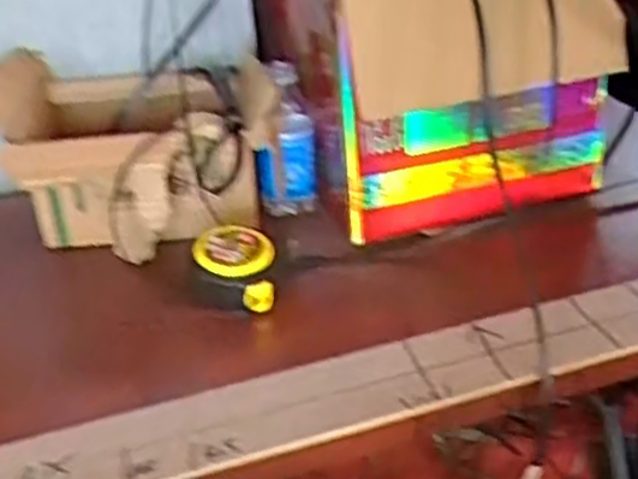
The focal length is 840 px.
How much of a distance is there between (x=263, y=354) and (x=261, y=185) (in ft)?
0.676

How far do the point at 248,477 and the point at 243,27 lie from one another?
2.025 feet

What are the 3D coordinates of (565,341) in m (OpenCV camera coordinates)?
(0.201, 0.083, 0.688)

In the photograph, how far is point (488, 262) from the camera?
2.780 feet

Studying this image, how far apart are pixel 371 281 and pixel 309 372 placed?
184 mm

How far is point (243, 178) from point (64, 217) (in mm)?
191

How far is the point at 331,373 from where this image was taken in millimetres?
670

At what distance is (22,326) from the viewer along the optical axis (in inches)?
32.67

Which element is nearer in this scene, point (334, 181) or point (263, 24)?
point (334, 181)

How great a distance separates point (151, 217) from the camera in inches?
32.72

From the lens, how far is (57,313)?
2.741 ft

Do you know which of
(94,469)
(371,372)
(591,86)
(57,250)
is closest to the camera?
(94,469)

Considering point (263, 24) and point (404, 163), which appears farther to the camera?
point (263, 24)

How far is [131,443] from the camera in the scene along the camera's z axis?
0.612 metres

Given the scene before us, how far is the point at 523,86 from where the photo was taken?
0.754 m

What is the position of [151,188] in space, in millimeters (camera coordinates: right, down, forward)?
(-163, -50, 813)

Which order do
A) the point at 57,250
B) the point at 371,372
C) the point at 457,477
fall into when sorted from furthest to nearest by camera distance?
the point at 457,477 → the point at 57,250 → the point at 371,372

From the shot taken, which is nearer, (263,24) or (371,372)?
(371,372)

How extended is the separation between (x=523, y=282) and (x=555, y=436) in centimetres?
40.6

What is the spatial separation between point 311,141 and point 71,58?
375 mm

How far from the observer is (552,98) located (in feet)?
2.644

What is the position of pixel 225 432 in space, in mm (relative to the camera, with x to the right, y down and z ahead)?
(-70, 144, 623)

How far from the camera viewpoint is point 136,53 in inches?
40.04
